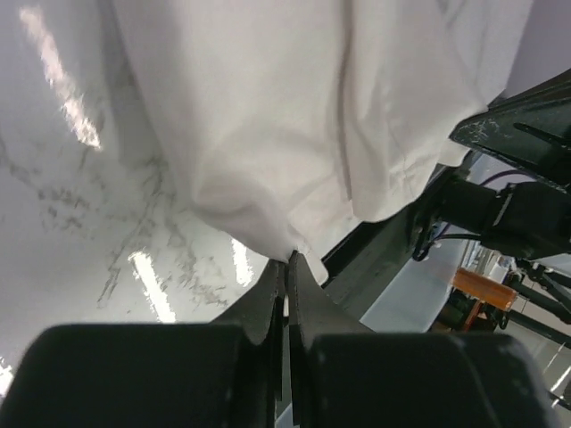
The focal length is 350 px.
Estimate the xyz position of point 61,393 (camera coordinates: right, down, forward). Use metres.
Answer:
(-0.020, 0.016, 0.030)

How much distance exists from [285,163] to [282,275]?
0.274ft

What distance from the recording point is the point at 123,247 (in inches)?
5.64

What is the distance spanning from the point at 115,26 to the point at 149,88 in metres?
0.021

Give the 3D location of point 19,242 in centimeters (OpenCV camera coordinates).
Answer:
(-8.9, 0.9, 11.3)

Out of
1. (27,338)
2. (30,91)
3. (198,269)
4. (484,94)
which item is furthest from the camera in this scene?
(484,94)

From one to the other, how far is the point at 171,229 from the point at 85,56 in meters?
0.077

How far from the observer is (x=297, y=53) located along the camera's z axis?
0.166 m

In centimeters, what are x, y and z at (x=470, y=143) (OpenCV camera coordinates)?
(11.9, -4.8, 23.0)

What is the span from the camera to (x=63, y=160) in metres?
0.114

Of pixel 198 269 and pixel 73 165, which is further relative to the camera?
pixel 198 269

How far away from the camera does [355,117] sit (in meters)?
0.208

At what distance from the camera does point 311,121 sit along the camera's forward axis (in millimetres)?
194

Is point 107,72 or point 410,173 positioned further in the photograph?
point 410,173

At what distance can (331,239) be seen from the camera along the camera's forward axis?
285 millimetres

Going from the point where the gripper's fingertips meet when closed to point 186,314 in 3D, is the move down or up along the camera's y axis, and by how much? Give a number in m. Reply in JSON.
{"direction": "down", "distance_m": 0.034}

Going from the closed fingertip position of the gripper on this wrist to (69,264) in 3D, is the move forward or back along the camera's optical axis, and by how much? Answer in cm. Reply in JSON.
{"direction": "back", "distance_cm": 2.1}

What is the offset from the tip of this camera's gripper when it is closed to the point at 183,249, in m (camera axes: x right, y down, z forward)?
(-0.050, -0.002, 0.020)

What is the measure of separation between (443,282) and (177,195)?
795 mm

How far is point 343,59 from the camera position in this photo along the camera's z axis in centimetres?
19.6

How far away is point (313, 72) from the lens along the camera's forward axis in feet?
0.592

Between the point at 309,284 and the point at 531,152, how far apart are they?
20.3 cm

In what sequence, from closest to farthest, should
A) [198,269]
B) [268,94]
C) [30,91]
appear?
[30,91] → [268,94] → [198,269]

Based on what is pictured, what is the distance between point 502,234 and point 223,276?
352 millimetres

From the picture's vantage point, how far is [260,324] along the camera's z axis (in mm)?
77

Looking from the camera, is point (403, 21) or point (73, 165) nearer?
point (73, 165)

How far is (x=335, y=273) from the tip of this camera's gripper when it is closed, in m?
0.182
